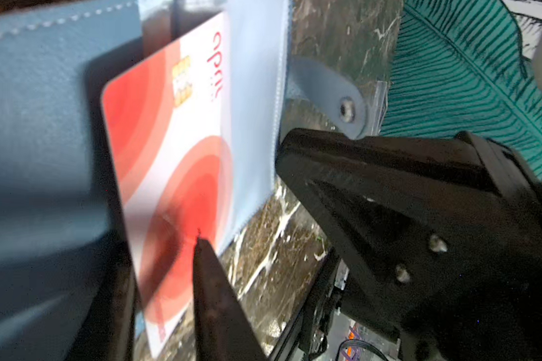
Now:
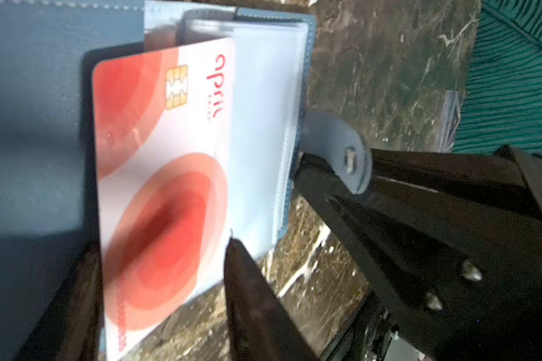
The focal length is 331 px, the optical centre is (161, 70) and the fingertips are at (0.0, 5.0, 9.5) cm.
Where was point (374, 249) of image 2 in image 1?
[348, 229]
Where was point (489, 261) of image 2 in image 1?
[454, 234]
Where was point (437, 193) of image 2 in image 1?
[407, 174]
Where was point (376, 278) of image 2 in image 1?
[351, 256]
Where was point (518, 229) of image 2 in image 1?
[478, 204]
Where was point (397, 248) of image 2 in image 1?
[368, 227]
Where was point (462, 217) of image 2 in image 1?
[431, 195]
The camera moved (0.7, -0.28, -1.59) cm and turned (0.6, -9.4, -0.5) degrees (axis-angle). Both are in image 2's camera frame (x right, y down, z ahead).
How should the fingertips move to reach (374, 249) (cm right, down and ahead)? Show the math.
Same point in image 1: (348, 229)
Lens distortion: small
With the camera's turn undone = (348, 229) rotated by (-0.6, 9.4, 0.5) degrees = (427, 255)
Disparity in x = 427 − 374 = 53 px
Pixels from centre = 427 − 161 = 266 px
Depth = (focal length × move right − pixels from centre × move ahead) ÷ disparity = (331 × 0.7 − 266 × (-1.59)) ÷ 53 = (231.7 − (-422.94)) ÷ 53 = 654.64 ÷ 53 = 12.4 cm
Right of the camera ≈ 8.0 cm
Down from the camera ≈ 6.3 cm
Offset = (right, down, depth) − fingertips = (8.0, 6.3, 12.4) − (0.0, 5.0, 9.5) = (8.0, 1.3, 2.9) cm
If I closed now, would that point be between the fingertips? no
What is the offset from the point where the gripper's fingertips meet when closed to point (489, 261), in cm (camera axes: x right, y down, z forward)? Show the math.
Same point in image 1: (454, 234)
Lens distortion: small
With the camera's turn undone = (454, 234) rotated by (-0.6, 9.4, 0.5) degrees = (569, 273)
Disparity in x = 569 − 489 = 80 px
Pixels from centre = 569 − 161 = 408 px
Depth = (focal length × move right − pixels from centre × move ahead) ÷ disparity = (331 × 0.7 − 408 × (-1.59)) ÷ 80 = (231.7 − (-648.72)) ÷ 80 = 880.42 ÷ 80 = 11.0 cm
Right of the camera ≈ 11.0 cm
Down from the camera ≈ 6.0 cm
Offset = (right, down, depth) − fingertips = (11.0, 6.0, 11.0) − (0.0, 5.0, 9.5) = (11.0, 1.0, 1.5) cm
If I closed now, would that point be between the fingertips? no
